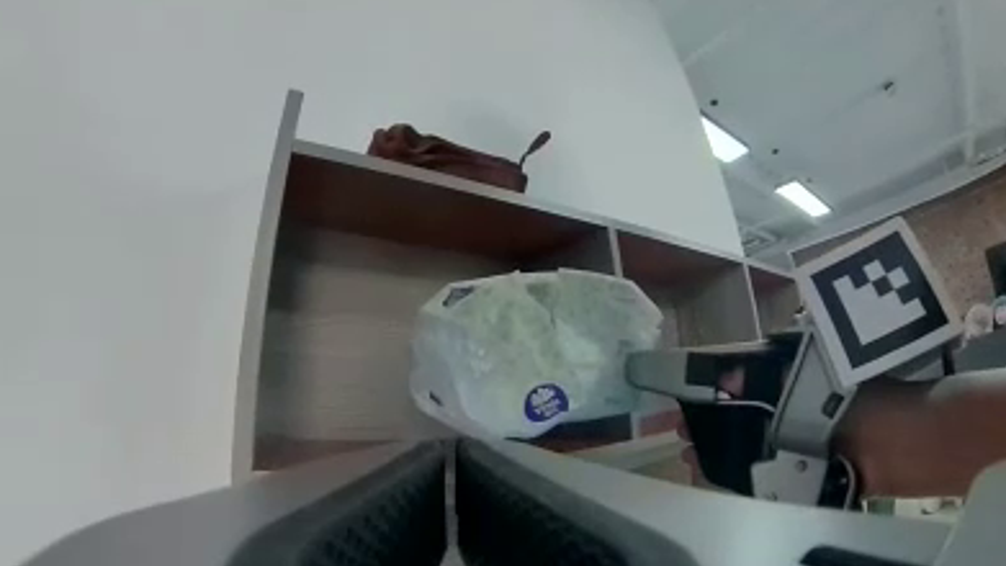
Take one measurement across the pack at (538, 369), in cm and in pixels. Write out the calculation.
True size ≈ 10.3 cm
Opposite edges: (529, 274), (545, 433)
Size in the image = √((545 - 529)² + (433 - 274)²) = 160 px
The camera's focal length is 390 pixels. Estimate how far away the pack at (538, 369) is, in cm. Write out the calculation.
Distance = focal length · true size / size in the image = 390 · 10.3 / 160 = 25.1 cm
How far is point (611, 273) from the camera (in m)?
0.365
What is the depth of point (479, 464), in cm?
9.1
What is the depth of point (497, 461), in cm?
8.9
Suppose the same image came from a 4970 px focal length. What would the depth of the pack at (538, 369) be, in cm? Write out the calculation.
Distance = focal length · true size / size in the image = 4970 · 10.3 / 160 = 319.9 cm
